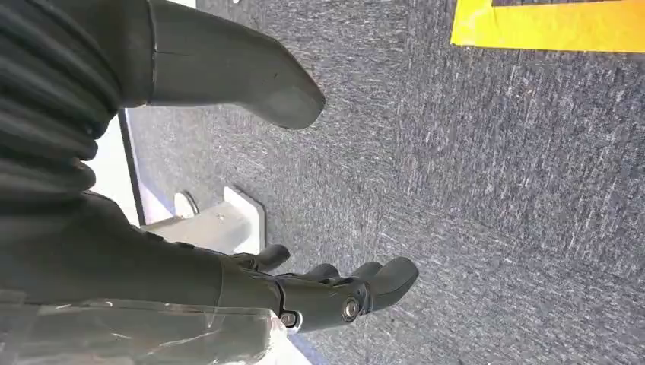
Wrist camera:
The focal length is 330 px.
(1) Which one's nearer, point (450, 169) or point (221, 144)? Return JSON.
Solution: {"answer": "point (450, 169)"}
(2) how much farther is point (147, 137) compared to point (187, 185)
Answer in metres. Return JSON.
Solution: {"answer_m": 0.33}
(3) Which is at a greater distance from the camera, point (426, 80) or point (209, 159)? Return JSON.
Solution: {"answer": "point (209, 159)"}
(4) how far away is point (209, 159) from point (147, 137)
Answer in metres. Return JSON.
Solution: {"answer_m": 0.93}
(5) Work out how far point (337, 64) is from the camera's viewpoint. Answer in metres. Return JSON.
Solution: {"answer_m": 0.81}
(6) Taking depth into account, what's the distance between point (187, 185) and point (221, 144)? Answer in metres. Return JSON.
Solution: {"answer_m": 0.58}
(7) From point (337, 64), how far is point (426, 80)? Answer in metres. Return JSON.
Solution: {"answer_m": 0.25}
